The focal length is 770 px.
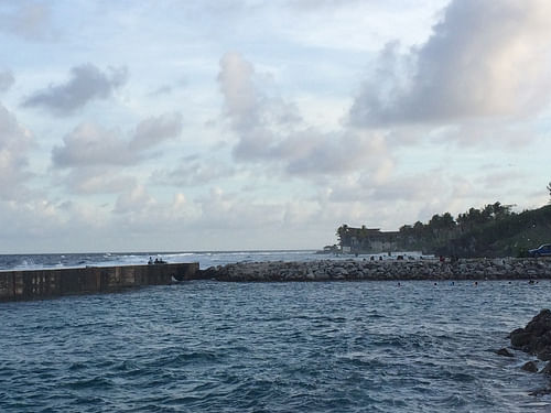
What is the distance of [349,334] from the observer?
29.1 meters

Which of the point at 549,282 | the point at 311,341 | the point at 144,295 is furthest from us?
the point at 549,282

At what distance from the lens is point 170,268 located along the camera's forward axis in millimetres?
72491

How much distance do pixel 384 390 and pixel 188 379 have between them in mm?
4674

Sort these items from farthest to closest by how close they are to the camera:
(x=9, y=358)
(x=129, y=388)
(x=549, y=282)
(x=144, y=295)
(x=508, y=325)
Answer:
1. (x=549, y=282)
2. (x=144, y=295)
3. (x=508, y=325)
4. (x=9, y=358)
5. (x=129, y=388)

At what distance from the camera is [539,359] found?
23.4m

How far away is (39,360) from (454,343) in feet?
45.5

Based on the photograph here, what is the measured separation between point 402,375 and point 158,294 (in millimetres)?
39511

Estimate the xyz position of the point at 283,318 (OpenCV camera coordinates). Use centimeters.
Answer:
(26, 534, 3661)

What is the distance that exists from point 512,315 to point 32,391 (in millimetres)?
27046

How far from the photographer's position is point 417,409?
615 inches

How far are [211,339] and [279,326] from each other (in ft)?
18.3

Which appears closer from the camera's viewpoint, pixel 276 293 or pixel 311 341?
pixel 311 341

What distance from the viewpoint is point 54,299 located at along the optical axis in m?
51.0

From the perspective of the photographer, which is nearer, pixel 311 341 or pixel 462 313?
pixel 311 341

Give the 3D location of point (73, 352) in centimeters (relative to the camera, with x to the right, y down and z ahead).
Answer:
(-639, 466, 2351)

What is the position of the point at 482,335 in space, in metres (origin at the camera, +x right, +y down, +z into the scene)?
(7.41, 4.77, 29.74)

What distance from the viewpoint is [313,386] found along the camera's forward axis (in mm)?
18062

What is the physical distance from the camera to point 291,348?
2500 cm

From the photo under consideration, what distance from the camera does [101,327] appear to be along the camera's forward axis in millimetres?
32097

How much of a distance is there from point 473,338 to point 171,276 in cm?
4725

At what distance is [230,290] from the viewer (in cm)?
6199

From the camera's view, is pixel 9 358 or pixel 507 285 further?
pixel 507 285
